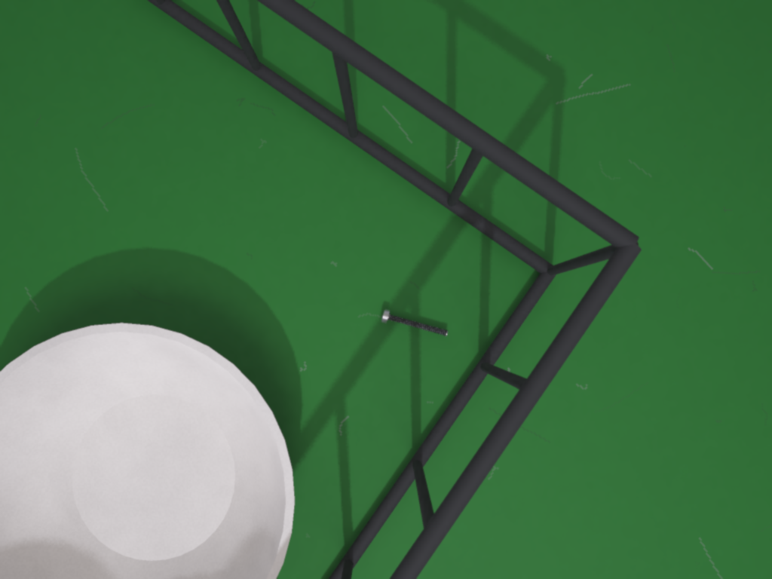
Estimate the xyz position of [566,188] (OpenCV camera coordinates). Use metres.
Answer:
(0.048, -0.027, 0.160)

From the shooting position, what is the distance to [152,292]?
0.247 metres

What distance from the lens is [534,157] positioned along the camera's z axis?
0.249 metres

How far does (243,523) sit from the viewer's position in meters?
0.231

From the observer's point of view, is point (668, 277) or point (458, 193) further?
point (668, 277)

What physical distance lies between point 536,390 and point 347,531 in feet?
0.404

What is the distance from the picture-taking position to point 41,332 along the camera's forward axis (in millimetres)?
246

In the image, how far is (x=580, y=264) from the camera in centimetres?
20.0

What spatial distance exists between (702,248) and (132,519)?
0.256 meters

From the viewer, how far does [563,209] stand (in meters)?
0.161

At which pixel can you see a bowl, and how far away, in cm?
[139,462], 23.9 cm

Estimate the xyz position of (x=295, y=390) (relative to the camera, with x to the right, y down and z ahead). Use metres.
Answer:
(-0.037, 0.041, 0.244)

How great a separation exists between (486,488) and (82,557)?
6.32 inches

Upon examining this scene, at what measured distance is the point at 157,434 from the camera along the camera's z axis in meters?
0.239

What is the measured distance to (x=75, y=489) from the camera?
0.782ft

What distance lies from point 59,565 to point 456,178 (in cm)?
21.7

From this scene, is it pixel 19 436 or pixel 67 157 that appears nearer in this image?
pixel 19 436
